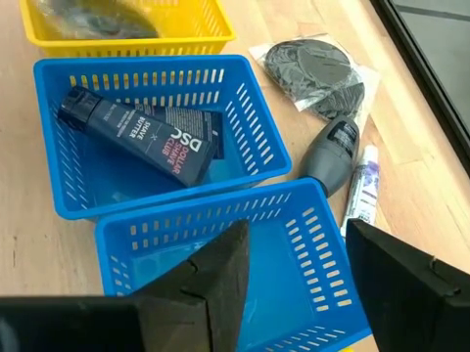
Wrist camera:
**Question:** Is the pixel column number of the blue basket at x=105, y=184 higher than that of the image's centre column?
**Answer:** No.

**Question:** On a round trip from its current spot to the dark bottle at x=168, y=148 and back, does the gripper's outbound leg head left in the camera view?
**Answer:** Yes.

